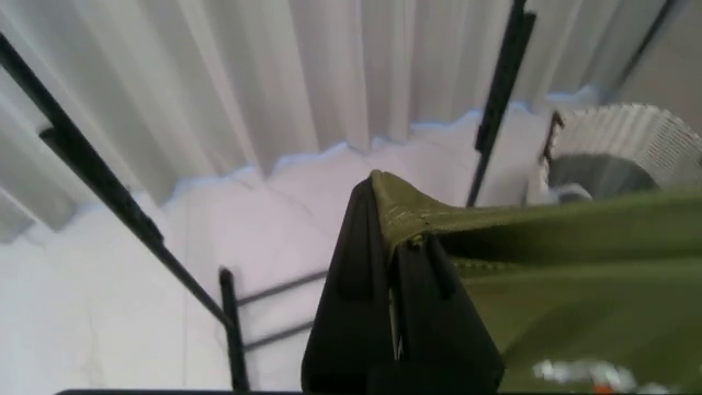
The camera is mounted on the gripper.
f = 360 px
Prompt: If I'm looking through this camera, how far away is the point at (211, 262)? Roughly is fine.
Response: 1.17 metres

Prompt: How far is the point at (65, 339) from where the picture was taken? Roughly is fine.
Response: 1.03 metres

Prompt: What's the camera's distance to the point at (98, 70)? Roughly is fine.
Response: 1.01 metres

Prompt: From where this photo was taken, how far away is the point at (206, 357)? Roughly is fine.
Response: 0.98 metres

Prompt: Please determine whether the point at (143, 52) is closer to the camera than the point at (361, 126).
Response: Yes

